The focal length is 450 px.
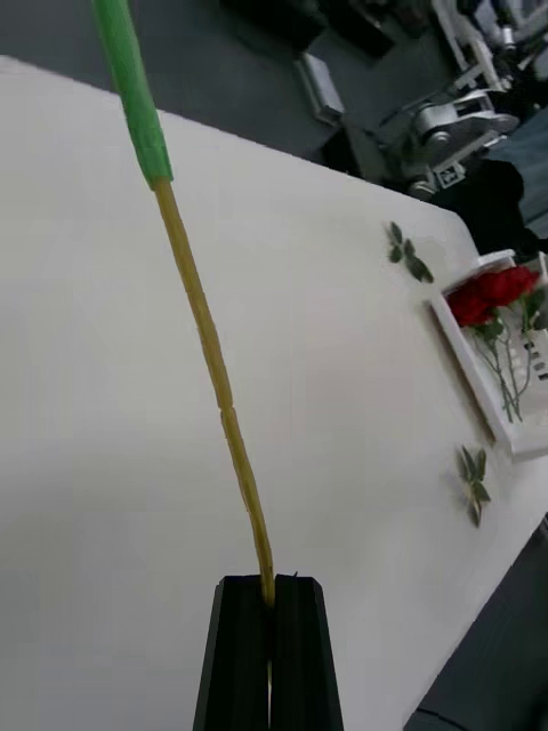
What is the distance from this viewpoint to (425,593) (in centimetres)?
55.7

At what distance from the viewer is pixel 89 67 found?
5.164 ft

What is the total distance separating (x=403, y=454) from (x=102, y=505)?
16.85 inches

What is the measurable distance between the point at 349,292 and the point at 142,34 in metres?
1.802

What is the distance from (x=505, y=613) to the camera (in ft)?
7.072

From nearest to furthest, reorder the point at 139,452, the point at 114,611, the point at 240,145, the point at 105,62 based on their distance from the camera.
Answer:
1. the point at 114,611
2. the point at 139,452
3. the point at 240,145
4. the point at 105,62

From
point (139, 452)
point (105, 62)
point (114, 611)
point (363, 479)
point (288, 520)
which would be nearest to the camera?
point (114, 611)

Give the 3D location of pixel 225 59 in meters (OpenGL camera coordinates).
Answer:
(-0.224, 1.490, -2.155)

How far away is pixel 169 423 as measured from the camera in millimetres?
396

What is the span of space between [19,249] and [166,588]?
0.961ft

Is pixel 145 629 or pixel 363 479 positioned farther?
pixel 363 479

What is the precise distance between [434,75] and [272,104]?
365.0cm

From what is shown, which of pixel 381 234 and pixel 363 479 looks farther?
pixel 381 234

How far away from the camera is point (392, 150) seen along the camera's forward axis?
2.518 m

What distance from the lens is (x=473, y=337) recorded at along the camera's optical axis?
3.029ft

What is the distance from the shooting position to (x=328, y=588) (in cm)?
45.4

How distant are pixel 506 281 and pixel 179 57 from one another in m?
1.810

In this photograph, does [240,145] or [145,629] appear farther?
[240,145]

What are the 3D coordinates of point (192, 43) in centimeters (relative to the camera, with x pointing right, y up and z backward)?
(-36.1, 147.0, -201.9)

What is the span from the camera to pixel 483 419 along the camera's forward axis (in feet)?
2.797

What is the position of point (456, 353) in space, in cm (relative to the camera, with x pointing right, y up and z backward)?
(36.0, 2.4, -87.2)

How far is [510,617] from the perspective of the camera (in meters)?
2.186

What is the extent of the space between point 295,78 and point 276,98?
13.68 inches
